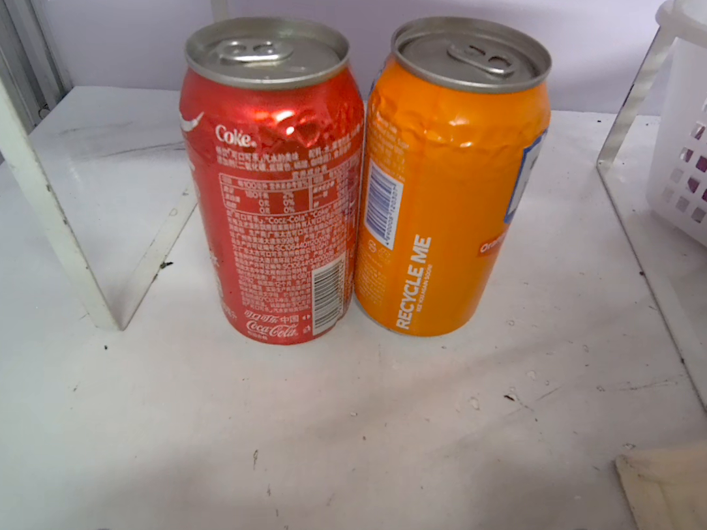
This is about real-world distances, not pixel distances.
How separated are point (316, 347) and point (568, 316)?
0.436ft

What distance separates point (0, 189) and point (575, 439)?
35.6 centimetres

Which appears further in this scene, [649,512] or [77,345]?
[77,345]

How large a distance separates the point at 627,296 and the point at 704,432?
0.077 m

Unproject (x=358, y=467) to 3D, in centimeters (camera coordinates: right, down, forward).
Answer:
(0.2, 7.6, 16.9)

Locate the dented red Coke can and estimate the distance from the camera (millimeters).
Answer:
(272,194), 150 millimeters

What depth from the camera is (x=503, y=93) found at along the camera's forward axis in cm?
14.1

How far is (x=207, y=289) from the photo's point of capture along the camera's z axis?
23.2cm

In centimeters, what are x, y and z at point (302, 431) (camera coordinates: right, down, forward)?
(-2.2, 6.5, 17.9)

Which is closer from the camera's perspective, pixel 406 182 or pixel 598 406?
pixel 406 182

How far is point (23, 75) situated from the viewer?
1.237 feet

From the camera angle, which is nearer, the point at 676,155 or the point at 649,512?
the point at 649,512

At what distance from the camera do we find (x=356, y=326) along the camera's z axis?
8.59 inches

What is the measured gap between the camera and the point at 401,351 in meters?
0.209

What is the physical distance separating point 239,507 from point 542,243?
0.717ft

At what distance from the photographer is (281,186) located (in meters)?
0.148

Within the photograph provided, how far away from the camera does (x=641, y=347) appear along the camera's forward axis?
21.9cm

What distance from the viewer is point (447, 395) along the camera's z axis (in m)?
0.194
